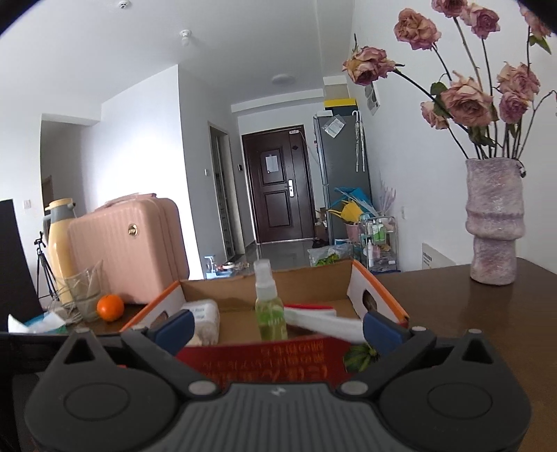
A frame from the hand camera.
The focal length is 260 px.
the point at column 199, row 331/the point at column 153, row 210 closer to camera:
point at column 199, row 331
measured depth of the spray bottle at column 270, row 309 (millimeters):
283
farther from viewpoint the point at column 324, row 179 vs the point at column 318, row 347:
point at column 324, row 179
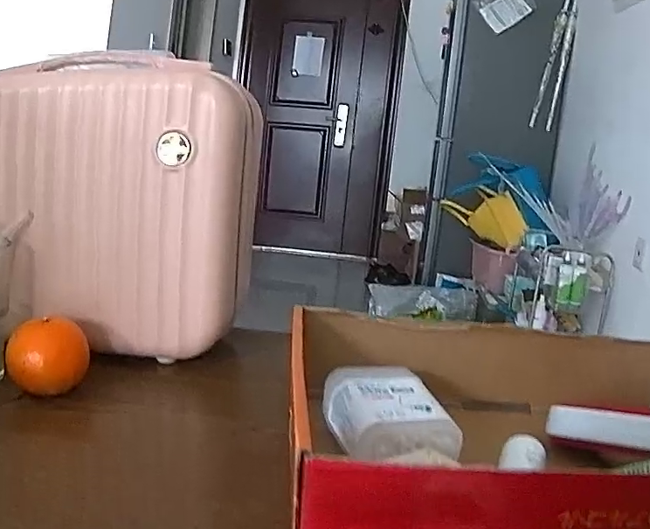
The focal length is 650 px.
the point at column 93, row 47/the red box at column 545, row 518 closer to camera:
red box at column 545, row 518
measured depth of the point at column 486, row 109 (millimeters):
3034
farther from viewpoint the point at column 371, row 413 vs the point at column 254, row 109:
point at column 254, row 109
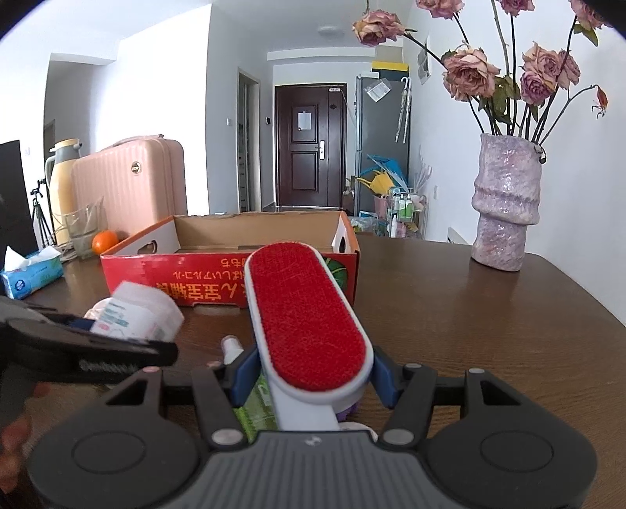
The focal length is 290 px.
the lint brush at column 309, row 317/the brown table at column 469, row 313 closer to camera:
lint brush
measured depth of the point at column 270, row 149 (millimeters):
4426
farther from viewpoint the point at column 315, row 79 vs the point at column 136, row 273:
point at column 315, row 79
